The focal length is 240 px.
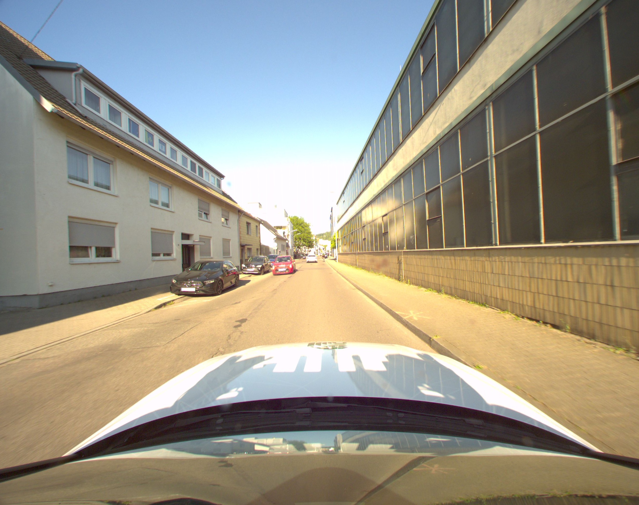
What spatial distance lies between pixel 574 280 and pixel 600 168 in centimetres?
156

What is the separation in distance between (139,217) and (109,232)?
5.58 feet

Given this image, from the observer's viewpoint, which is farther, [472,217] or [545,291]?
[472,217]

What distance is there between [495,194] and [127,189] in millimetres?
13816

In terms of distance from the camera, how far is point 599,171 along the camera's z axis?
3.28 metres

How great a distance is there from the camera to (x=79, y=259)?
8.65m

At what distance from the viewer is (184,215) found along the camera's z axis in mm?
15138

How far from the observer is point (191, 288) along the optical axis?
9.23 m

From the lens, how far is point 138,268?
11230mm

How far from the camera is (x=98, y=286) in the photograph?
925 cm

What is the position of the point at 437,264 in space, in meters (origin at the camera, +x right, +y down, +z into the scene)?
(3.49, 0.41, 7.32)

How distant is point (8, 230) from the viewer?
7325mm

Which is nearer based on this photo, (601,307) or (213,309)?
(601,307)

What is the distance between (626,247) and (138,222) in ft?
49.6

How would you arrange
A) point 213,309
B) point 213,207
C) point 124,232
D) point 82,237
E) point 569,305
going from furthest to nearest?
point 213,207, point 124,232, point 82,237, point 213,309, point 569,305

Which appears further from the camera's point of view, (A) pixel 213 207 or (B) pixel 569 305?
(A) pixel 213 207

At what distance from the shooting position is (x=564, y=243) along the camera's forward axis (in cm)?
365

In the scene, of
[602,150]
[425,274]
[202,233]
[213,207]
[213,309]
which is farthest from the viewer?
[213,207]

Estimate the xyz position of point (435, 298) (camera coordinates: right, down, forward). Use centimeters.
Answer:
(304, 127, 649)

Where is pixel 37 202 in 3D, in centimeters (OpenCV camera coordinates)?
(-882, -149, 736)

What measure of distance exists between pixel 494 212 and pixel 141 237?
13.9 meters

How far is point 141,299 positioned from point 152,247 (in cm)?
479

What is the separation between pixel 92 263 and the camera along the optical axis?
354 inches
